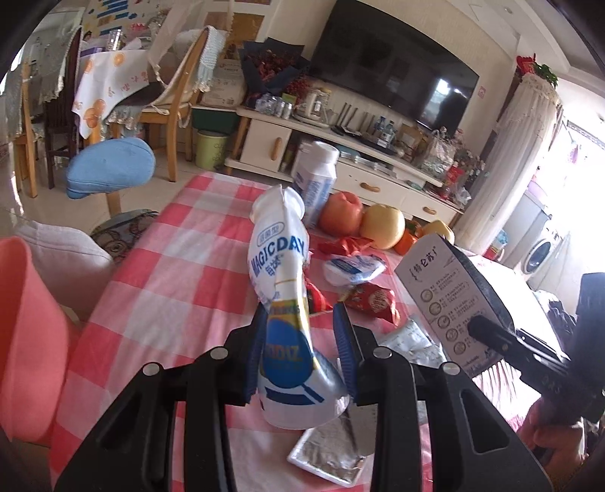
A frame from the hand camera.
Which of the surface at (289, 445) or the crumpled white pouch at (282, 265) is the shorter distance from the camera? Answer in a sentence.

That would be the crumpled white pouch at (282, 265).

Calculate the distance from the crumpled white pouch at (282, 265) to the surface at (446, 158). Measure in metres. Tell me briefly.

1.73 m or so.

Give me the range from the camera to the surface at (164, 210). Measure in metres. Answer in a sentence.

It's about 0.30 m away.

How far is the surface at (366, 117) away from the surface at (164, 210)? Measure in metres. Tell me briefly.

1.58 m or so.

distance camera the surface at (441, 144)
Measure in metres. Tell me briefly.

1.28 m, roughly.

Find the distance between the surface at (373, 156) and the camera. Measure in metres. Tell me briefly.

Looks like 1.33 m.

